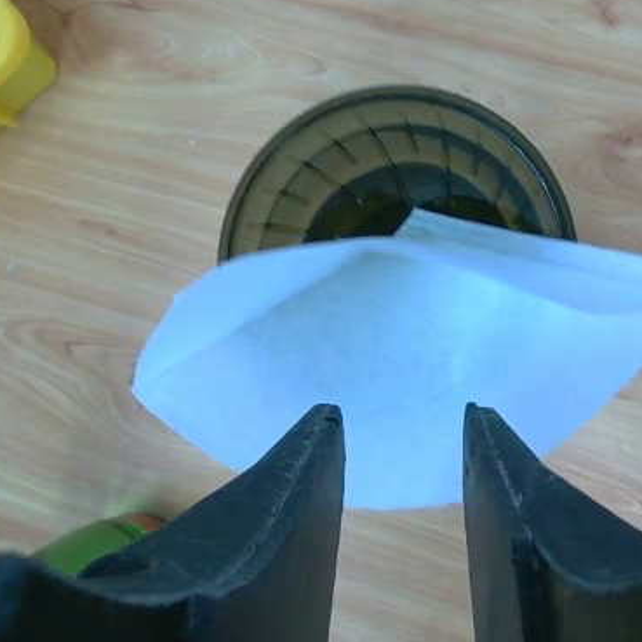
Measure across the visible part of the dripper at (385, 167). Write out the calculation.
Actual span ≈ 8.7 cm
Opposite edges: (243, 176), (543, 158)
Span in pixels = sqrt((543 - 243)^2 + (176 - 158)^2) = 301 px
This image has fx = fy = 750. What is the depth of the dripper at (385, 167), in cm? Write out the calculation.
Depth = focal length * actual span / span in pixels = 750 * 8.7 / 301 = 21.7 cm
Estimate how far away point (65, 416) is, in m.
0.413
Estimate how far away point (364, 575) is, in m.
0.395
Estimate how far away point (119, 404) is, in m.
0.409
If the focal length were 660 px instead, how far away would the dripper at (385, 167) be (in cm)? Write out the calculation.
Depth = focal length * actual span / span in pixels = 660 * 8.7 / 301 = 19.1 cm
